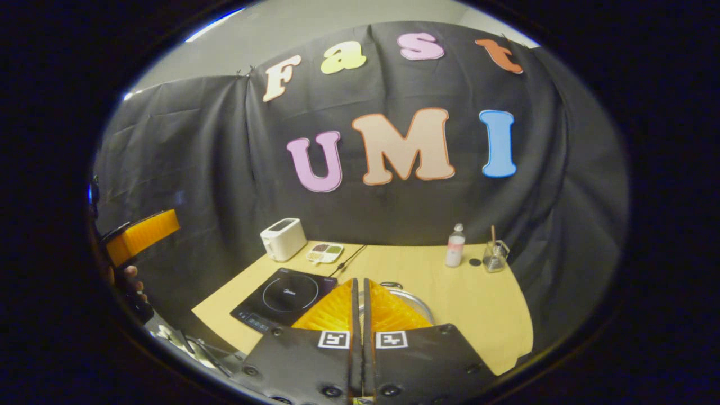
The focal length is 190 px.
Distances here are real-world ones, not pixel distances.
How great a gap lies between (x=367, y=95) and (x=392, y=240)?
73.0 cm

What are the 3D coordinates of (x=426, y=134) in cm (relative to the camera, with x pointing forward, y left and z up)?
(59.7, -24.5, 30.6)

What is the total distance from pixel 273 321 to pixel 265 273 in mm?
354

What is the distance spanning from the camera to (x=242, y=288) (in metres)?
0.550

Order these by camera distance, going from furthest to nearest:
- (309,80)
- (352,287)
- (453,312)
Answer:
(309,80) → (453,312) → (352,287)

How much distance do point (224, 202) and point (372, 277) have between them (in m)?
0.856

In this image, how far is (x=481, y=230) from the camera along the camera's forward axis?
67.3cm

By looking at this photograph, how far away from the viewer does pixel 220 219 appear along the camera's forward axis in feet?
2.552

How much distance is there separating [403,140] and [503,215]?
56.4 cm

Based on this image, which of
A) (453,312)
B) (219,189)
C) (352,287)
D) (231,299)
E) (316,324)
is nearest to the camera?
(316,324)

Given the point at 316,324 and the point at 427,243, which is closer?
the point at 316,324

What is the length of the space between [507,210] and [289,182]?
1.031m

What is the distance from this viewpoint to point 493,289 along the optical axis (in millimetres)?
426

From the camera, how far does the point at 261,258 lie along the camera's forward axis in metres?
0.795

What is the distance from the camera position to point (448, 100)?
51.3 cm

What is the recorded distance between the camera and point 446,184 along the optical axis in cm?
65.0

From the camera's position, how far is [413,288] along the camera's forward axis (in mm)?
542

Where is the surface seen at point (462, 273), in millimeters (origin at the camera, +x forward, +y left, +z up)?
(556, -379, -283)

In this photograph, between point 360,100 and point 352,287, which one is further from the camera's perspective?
point 360,100

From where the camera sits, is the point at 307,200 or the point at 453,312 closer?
the point at 453,312

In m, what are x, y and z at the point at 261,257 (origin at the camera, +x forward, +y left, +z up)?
(0.810, 0.523, -0.303)

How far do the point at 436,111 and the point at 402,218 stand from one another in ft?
1.717

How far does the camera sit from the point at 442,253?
0.718 m
